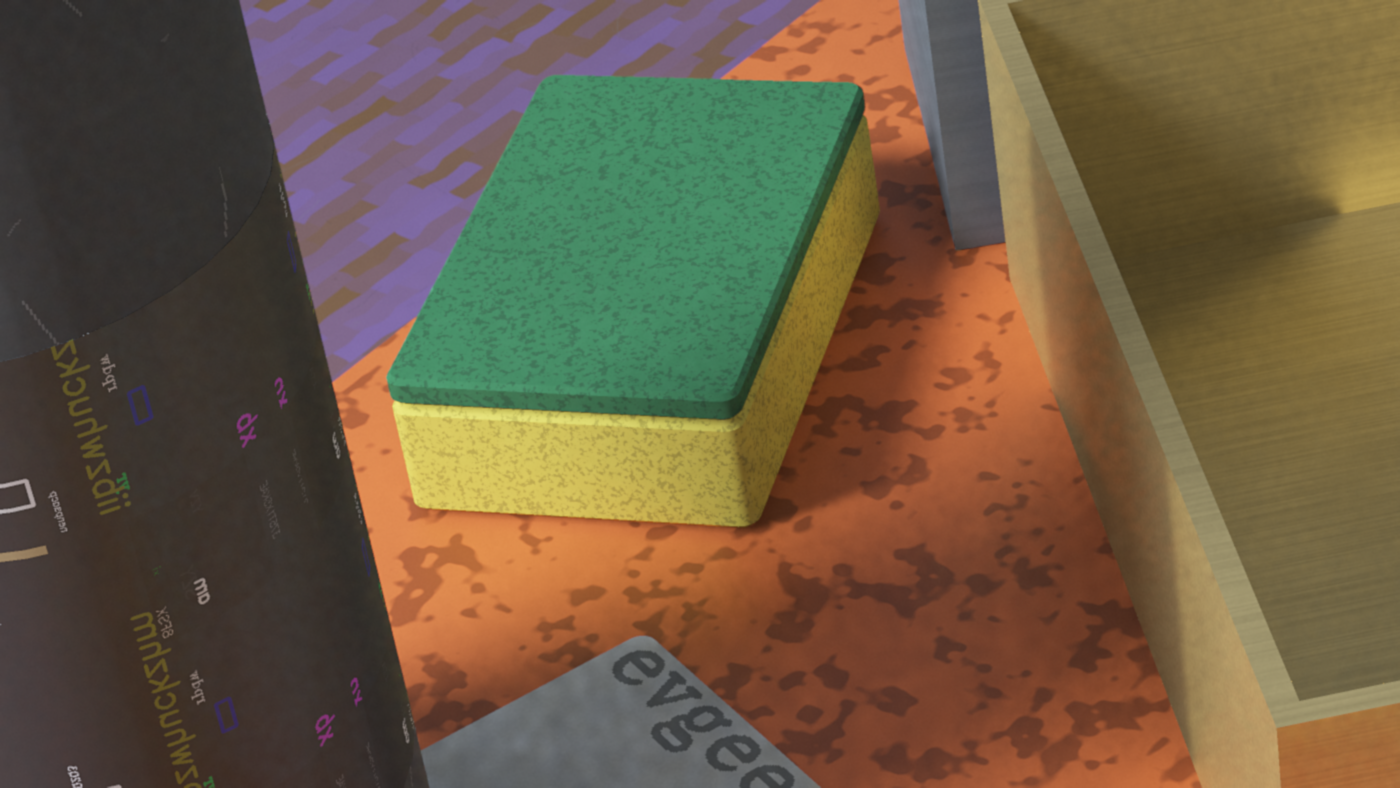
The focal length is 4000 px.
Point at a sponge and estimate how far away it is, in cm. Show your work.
Pixel: (639, 301)
Opposite edges: (434, 283), (841, 307)
Size in the image = sqrt((841 - 434)^2 + (307 - 283)^2) = 408 px
Real size ≈ 8.2 cm
Distance = focal length * real size / size in the image = 4000 * 8.2 / 408 = 80.4 cm
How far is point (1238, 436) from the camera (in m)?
0.75
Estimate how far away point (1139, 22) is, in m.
0.77
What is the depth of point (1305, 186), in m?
0.80
